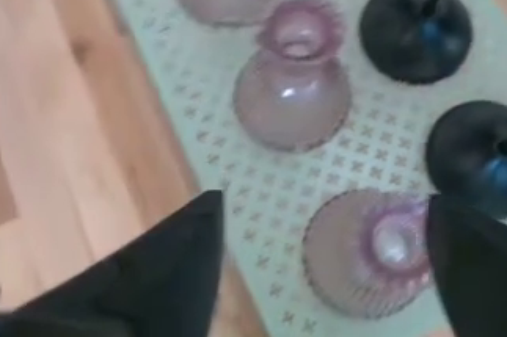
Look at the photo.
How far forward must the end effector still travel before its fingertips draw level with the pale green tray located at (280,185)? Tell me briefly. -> Still 16.4 cm.
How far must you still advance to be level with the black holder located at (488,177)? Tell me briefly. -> About 15.7 cm.
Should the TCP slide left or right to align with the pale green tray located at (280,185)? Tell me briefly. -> My answer: left.
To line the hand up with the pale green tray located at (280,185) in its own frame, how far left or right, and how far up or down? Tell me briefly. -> Go 1.0 cm left and 7.5 cm down.
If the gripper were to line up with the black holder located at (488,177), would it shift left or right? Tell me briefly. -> Confirmed: right.
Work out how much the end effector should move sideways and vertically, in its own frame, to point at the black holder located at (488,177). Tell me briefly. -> Go 10.3 cm right and 6.7 cm down.
